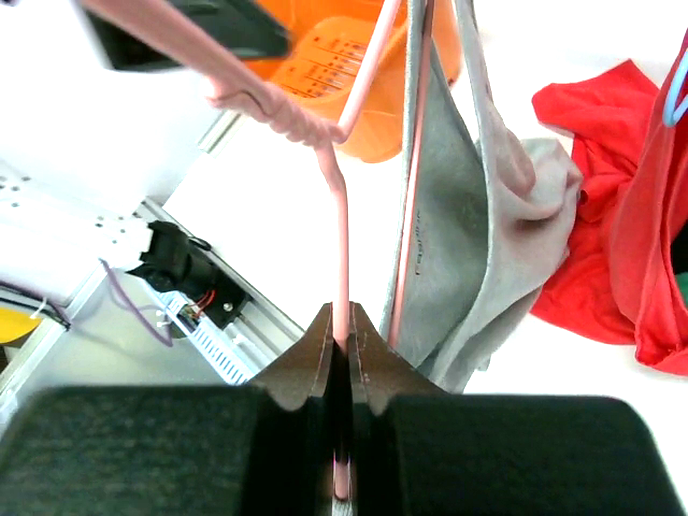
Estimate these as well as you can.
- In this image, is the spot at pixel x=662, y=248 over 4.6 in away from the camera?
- Yes
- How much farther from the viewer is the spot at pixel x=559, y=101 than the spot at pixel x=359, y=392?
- Depth difference is 18.0 in.
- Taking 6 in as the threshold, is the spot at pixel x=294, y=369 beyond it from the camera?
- No
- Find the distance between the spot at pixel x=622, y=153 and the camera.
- Roughly 18.0 in from the viewpoint.
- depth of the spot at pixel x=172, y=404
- Looks like 1.3 in.
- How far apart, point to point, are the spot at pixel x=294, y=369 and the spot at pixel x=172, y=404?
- Roughly 2.1 in in a straight line.
